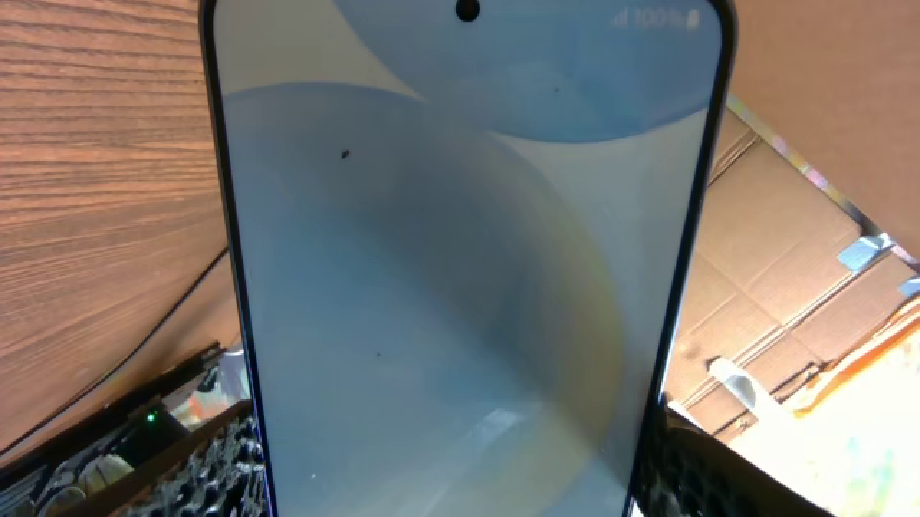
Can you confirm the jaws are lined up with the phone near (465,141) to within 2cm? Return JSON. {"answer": false}
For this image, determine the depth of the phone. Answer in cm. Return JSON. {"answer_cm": 7.0}
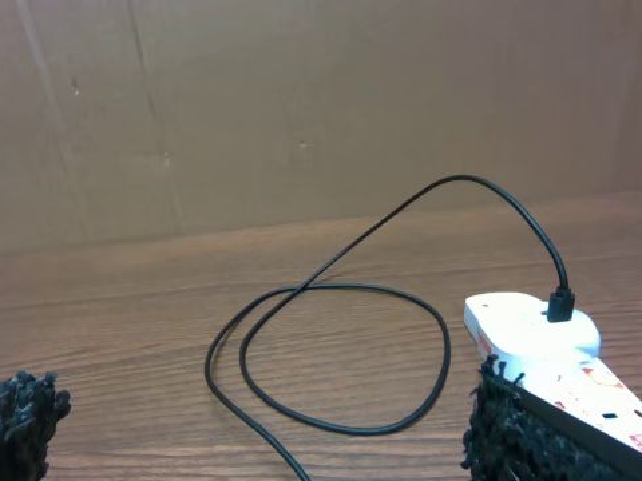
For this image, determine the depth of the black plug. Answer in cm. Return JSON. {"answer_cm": 28.0}
